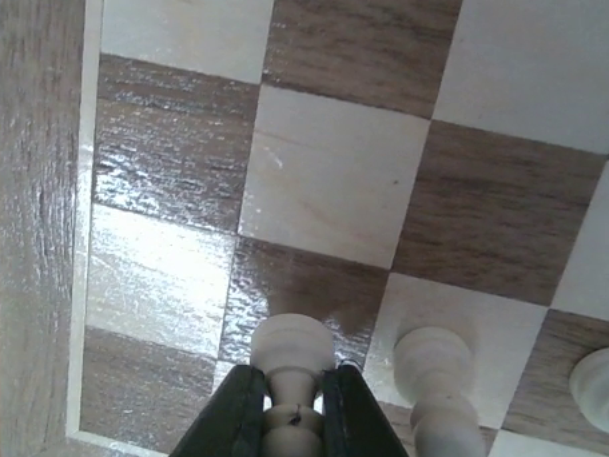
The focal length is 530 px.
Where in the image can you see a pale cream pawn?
(293, 350)

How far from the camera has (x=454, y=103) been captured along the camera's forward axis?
0.294 ft

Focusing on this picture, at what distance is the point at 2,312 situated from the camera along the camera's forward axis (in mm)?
117

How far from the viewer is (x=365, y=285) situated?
10.3cm

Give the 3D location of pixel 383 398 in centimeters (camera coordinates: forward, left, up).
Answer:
(11.2, -1.7, -3.6)

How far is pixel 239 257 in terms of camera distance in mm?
105

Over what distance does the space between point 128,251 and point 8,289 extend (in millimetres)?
32

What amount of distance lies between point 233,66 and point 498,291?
0.065 m

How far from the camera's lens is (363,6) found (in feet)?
0.282

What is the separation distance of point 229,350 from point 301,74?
0.060m

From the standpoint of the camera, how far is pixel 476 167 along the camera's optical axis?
0.093 metres

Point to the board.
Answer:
(36, 223)

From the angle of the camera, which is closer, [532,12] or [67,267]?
[532,12]

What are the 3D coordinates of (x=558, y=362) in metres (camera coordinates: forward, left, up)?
(0.104, -0.050, -0.026)

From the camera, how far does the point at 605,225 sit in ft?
0.307

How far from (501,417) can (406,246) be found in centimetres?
4.3

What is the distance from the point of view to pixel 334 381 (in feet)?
0.280
